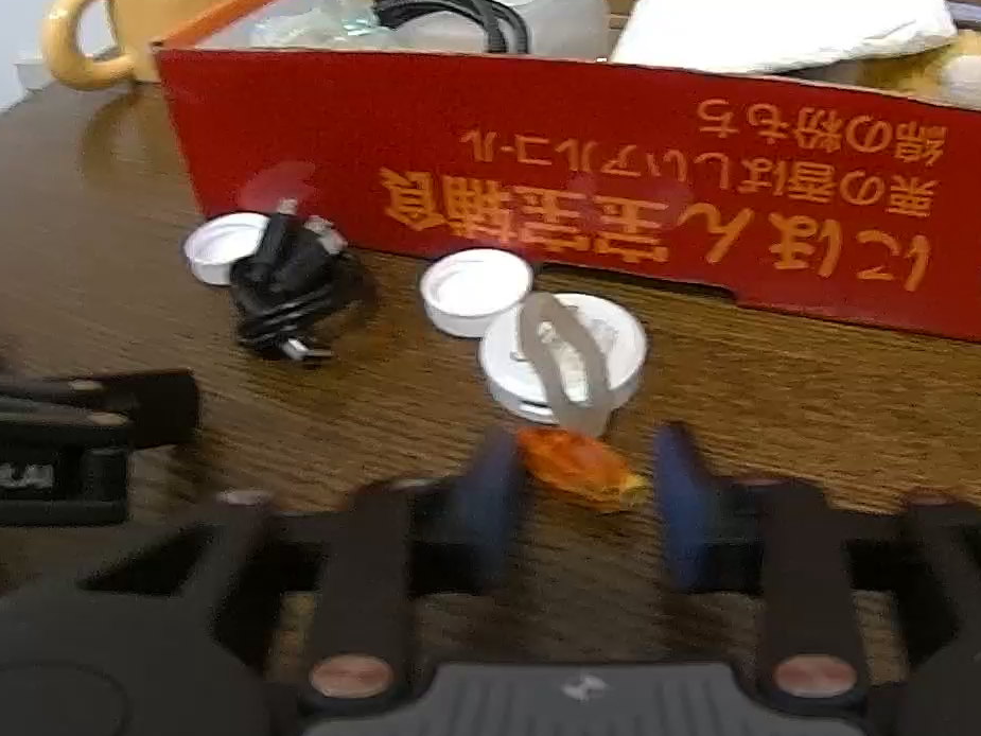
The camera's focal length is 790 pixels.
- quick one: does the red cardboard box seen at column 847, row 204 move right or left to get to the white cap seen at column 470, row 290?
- Left
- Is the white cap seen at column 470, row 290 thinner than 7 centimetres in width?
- Yes
